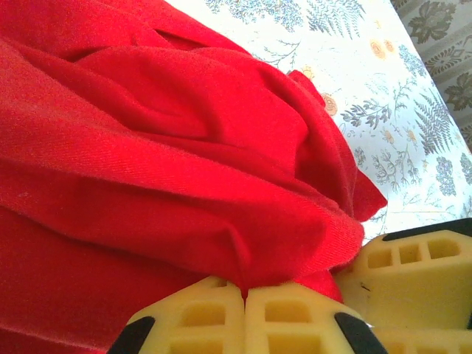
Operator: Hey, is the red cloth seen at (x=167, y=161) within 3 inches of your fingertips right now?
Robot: yes
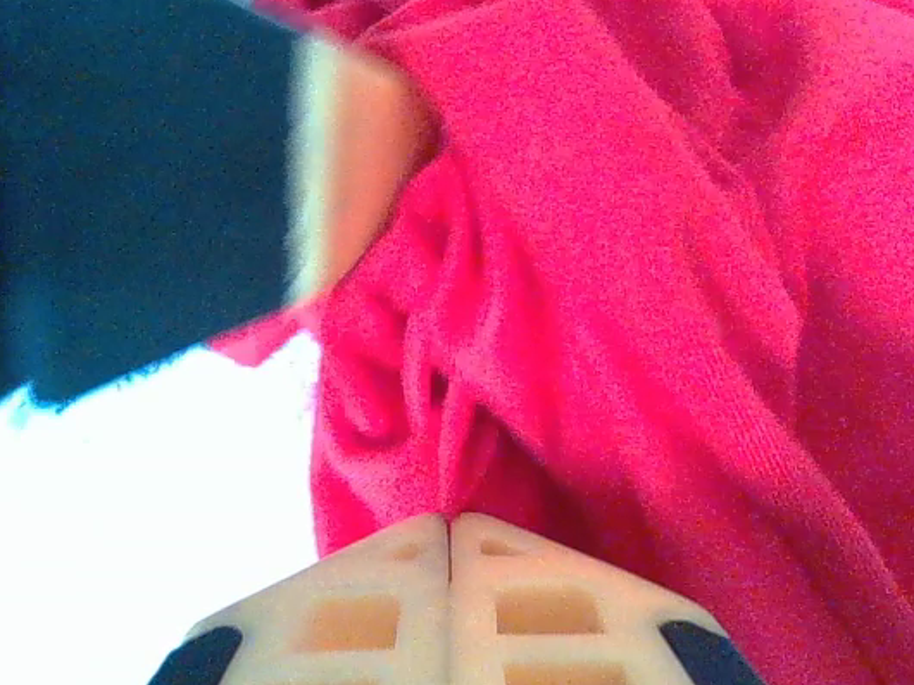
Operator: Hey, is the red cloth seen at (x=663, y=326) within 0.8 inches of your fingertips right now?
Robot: no
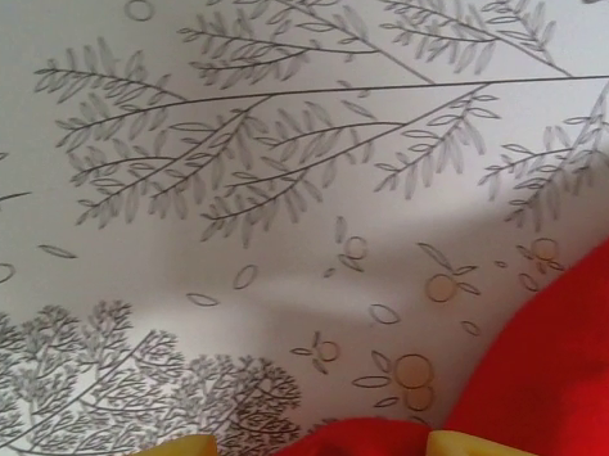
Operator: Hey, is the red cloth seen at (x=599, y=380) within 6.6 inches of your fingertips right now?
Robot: yes
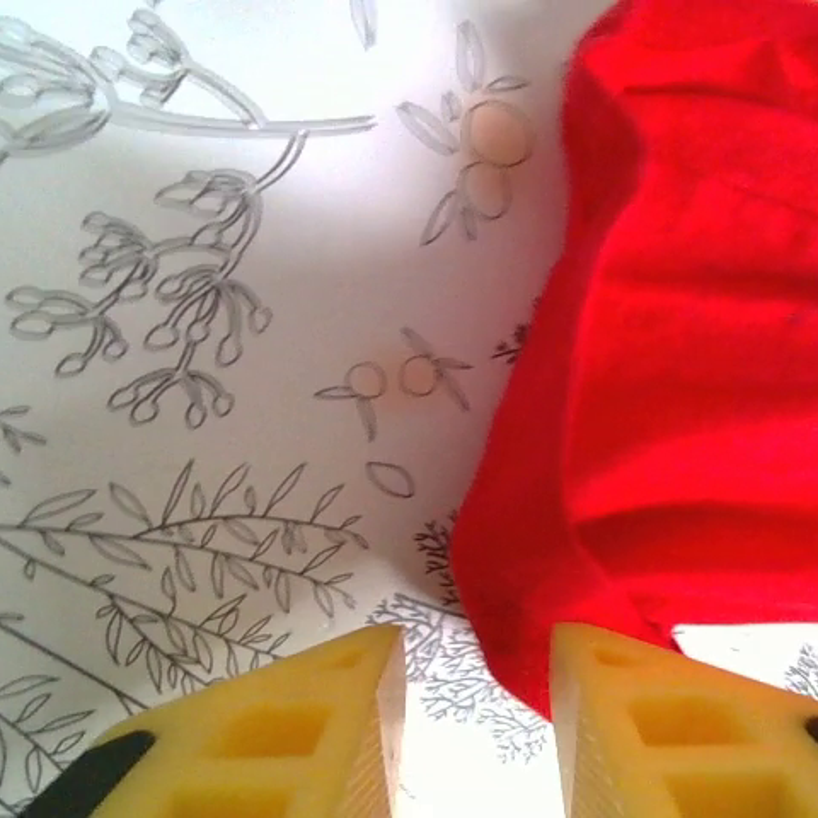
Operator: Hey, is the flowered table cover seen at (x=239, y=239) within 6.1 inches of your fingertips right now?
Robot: yes
